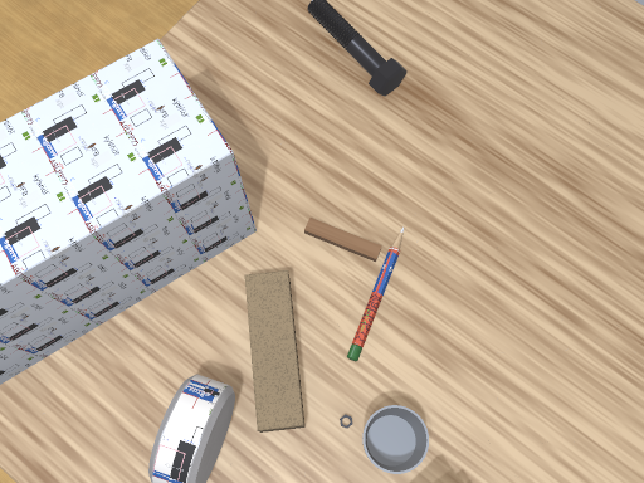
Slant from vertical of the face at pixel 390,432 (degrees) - 90 deg
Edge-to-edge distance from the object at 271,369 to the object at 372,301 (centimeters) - 4.0 centimetres
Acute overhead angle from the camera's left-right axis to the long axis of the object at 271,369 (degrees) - 84 deg
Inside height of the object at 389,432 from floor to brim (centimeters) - 3.6 centimetres
